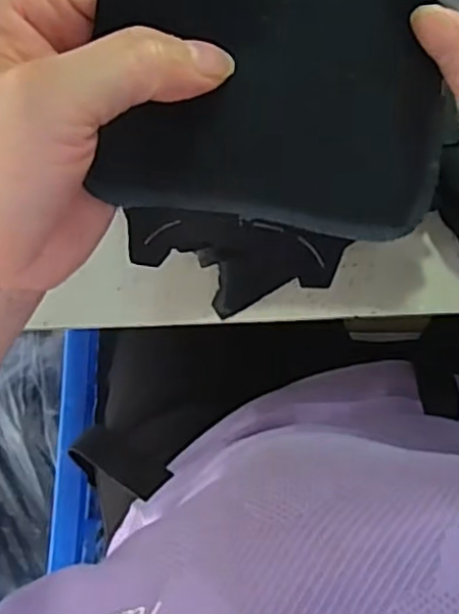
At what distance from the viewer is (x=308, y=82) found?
0.198m

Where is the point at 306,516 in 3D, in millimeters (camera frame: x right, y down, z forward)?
(23, 60, 207)

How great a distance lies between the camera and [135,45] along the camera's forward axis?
0.555 feet

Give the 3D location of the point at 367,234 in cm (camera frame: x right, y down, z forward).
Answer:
(4.6, -2.4, 22.0)

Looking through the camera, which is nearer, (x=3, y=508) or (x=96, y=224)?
(x=96, y=224)

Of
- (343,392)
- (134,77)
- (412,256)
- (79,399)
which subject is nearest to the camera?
(134,77)

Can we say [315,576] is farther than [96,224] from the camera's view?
No

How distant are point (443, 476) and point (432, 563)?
0.118ft

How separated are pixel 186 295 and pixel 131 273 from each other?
0.108 feet

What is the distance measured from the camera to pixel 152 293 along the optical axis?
0.355 metres

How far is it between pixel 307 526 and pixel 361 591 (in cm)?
2.2

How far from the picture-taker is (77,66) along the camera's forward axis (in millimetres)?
165

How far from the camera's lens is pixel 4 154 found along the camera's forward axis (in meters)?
0.163

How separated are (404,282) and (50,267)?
0.194 meters

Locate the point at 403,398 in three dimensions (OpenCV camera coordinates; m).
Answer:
(0.104, 0.053, 0.410)

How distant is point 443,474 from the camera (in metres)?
0.233

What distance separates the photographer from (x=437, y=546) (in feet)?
0.670

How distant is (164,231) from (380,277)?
144 mm

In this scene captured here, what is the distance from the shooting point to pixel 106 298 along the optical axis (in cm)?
36.3

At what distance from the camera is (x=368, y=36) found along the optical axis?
0.188 meters

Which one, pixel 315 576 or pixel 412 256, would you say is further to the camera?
pixel 412 256

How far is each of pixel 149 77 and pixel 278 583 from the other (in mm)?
140

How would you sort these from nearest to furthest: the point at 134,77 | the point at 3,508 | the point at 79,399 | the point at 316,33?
1. the point at 134,77
2. the point at 316,33
3. the point at 79,399
4. the point at 3,508
